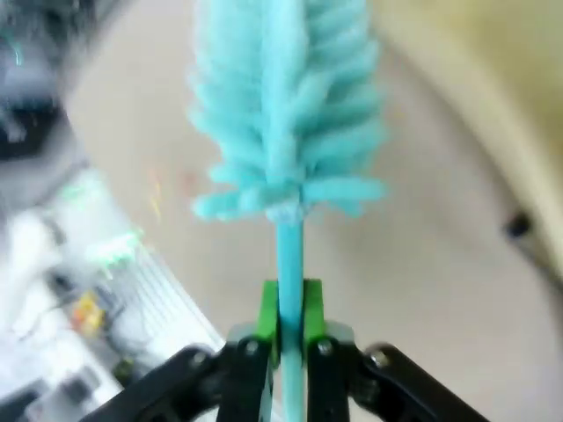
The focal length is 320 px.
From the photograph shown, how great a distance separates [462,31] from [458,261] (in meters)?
0.25

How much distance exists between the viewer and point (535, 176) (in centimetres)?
26.0

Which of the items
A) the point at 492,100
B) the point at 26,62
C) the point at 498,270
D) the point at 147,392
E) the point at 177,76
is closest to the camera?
the point at 147,392

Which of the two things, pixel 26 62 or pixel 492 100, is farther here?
pixel 26 62

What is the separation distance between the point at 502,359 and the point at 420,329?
0.434ft

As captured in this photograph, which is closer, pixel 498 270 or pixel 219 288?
pixel 498 270

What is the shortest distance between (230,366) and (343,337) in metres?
0.04

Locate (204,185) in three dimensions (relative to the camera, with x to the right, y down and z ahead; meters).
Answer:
(-0.098, -0.042, 0.396)

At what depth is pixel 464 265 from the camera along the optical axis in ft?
1.01

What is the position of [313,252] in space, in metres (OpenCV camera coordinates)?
(0.037, 0.041, 0.367)

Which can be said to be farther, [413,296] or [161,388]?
[413,296]

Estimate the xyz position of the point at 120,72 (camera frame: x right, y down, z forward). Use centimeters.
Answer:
(-24.6, -22.2, 40.7)

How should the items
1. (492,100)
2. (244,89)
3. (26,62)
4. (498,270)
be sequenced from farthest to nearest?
(26,62), (498,270), (492,100), (244,89)

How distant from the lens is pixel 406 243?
32.7 cm

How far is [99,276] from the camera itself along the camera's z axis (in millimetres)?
726

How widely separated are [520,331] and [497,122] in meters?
0.25

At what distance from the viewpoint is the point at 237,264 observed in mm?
406

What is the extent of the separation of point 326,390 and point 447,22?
35.1 cm

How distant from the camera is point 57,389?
2.542 feet

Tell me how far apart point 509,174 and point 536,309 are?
0.558 feet

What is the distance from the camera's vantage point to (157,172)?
0.42 meters

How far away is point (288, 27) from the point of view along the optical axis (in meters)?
0.09

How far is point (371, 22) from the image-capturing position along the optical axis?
0.934 ft
